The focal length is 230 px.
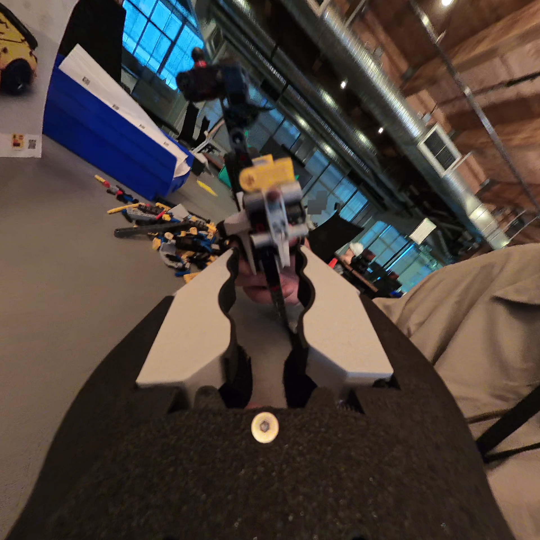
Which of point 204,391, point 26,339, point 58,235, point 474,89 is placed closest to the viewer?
point 204,391

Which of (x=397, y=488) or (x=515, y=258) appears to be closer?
(x=397, y=488)

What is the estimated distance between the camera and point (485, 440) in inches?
9.30

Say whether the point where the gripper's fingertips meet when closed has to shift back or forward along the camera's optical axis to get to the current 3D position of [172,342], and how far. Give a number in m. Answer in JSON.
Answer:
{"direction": "back", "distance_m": 0.079}

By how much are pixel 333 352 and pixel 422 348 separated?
1.246 ft

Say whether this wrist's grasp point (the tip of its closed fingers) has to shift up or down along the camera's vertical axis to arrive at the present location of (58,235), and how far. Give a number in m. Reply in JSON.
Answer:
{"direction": "up", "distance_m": 0.020}

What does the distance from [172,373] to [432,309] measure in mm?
450

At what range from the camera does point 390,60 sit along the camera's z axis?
11.058 ft

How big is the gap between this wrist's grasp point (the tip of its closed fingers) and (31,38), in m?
0.347

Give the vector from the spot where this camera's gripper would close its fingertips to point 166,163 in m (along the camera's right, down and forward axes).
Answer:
(-0.185, -0.176, 0.253)

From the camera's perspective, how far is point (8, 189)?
231 millimetres

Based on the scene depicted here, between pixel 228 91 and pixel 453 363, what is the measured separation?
40.5 centimetres

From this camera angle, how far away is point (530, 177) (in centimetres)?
336.7

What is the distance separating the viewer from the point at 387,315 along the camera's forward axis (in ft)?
1.456

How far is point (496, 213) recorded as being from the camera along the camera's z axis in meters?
4.055

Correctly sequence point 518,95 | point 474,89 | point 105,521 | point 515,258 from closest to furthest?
point 105,521 → point 515,258 → point 518,95 → point 474,89

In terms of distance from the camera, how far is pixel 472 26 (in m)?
2.438

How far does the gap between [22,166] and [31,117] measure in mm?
64

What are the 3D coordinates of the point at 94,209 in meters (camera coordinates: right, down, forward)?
(-0.235, -0.081, 0.303)

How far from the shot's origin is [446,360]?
0.322 m

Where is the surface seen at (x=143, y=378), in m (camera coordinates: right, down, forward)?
(-0.035, 0.030, 0.063)

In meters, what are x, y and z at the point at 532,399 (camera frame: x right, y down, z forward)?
(0.271, 0.134, 0.234)

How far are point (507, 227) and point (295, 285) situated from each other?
18.141 ft

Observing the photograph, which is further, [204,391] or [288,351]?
[288,351]

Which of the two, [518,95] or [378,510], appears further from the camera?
[518,95]

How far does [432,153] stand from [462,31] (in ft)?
4.183

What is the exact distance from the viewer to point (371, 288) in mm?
3593
